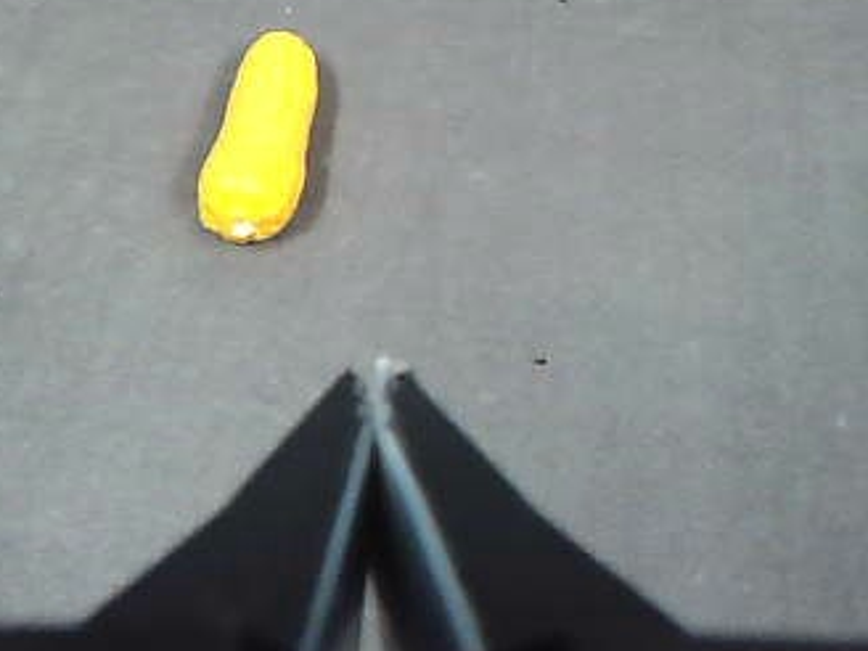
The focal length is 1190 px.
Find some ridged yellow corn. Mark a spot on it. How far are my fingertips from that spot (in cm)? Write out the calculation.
Where the fingertips would meet: at (382, 397), depth ≈ 13.4 cm
Ridged yellow corn: at (258, 136), depth ≈ 53.9 cm
Forward = object depth - fingertip depth = 53.9 - 13.4 = 40.5 cm
Right of the fingertips ≈ -5.7 cm
Down from the fingertips ≈ -4.0 cm
Straight-line distance = √(forward² + right² + down²) = √(40.5² + (-5.7)² + (-4.0)²) = 41.1 cm
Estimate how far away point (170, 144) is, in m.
0.585
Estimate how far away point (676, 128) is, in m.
0.596
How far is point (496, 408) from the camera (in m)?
0.487
